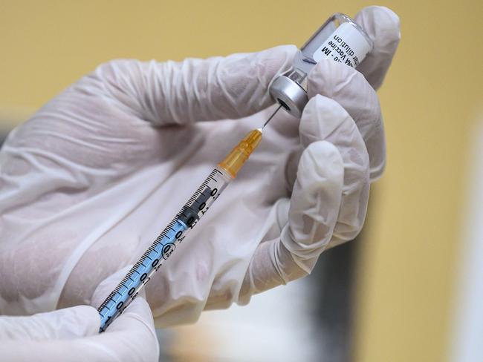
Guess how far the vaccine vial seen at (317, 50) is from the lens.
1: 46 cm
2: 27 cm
2
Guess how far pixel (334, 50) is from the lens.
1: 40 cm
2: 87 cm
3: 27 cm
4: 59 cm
3
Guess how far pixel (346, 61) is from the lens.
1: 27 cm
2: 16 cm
1
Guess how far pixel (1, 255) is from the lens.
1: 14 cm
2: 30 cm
2
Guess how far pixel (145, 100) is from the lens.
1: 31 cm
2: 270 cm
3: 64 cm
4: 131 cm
1
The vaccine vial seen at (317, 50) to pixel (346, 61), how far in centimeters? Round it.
1 cm
